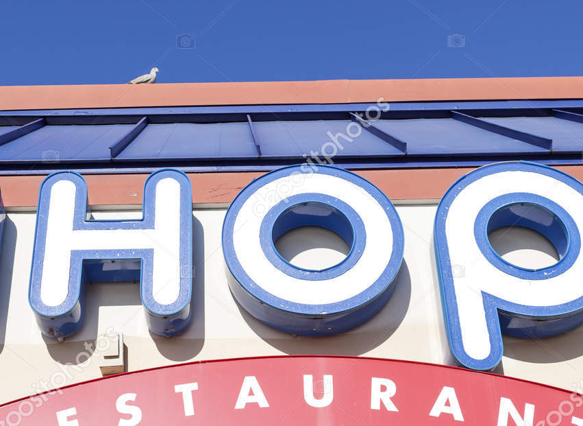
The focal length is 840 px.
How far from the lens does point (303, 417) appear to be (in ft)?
23.9

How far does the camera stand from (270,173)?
9056 millimetres

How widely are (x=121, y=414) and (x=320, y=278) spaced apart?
7.58ft

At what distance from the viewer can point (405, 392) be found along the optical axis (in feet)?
24.5

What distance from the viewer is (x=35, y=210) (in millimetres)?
9130

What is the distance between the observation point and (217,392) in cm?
736

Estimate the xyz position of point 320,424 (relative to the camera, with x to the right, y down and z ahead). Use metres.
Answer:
(0.25, 1.85, 7.27)

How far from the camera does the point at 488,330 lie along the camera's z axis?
8.02 metres

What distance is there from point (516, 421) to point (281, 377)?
211 cm

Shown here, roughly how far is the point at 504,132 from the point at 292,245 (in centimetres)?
492

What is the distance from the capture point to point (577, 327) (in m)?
8.57

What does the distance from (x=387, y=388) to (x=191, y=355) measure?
6.48ft

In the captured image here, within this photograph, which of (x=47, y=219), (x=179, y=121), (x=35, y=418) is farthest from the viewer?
(x=179, y=121)

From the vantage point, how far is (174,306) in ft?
26.0

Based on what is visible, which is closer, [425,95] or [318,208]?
[318,208]

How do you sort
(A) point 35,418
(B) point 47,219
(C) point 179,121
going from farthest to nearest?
(C) point 179,121
(B) point 47,219
(A) point 35,418

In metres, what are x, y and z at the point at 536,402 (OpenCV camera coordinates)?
(2.19, 1.70, 7.53)

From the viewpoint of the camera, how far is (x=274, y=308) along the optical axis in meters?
7.93

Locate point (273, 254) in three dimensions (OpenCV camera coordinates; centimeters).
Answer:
(-18, 41, 833)

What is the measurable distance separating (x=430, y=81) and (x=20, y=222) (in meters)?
9.83

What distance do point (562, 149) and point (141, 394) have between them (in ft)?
20.2

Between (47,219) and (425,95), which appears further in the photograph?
(425,95)
